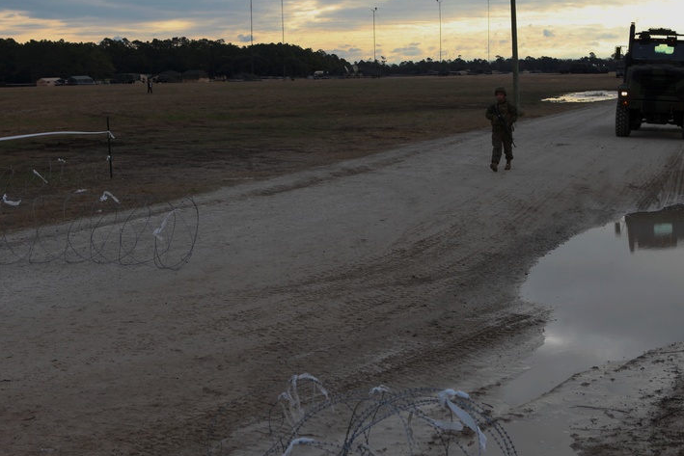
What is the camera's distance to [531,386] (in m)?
6.47

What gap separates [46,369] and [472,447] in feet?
10.9

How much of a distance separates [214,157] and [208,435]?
57.2 feet

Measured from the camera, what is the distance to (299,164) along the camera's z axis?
20357mm

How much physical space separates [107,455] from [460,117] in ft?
114

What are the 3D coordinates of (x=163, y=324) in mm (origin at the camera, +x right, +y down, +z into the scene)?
(-1610, 871, 7791)

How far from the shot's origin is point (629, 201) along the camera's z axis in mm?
15025

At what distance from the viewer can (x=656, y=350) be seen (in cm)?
727

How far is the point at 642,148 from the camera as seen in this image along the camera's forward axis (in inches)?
906

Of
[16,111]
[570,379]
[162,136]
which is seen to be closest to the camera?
[570,379]

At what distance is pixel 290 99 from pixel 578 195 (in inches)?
1842

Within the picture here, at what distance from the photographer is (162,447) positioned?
5.31 meters

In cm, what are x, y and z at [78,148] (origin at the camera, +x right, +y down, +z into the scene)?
(-784, -236, 2570)

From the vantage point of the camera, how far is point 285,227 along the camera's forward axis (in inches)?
480

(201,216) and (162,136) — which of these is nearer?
(201,216)

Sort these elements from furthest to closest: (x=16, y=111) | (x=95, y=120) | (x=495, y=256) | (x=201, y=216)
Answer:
(x=16, y=111), (x=95, y=120), (x=201, y=216), (x=495, y=256)

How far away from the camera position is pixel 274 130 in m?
32.3

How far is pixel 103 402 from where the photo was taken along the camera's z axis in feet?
19.7

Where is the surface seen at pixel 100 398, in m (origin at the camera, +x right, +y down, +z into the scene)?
(-1.69, 1.20, 6.07)

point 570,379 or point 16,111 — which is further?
point 16,111

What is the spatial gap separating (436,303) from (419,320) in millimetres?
637

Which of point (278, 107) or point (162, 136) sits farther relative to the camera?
point (278, 107)

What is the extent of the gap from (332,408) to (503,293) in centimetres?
360
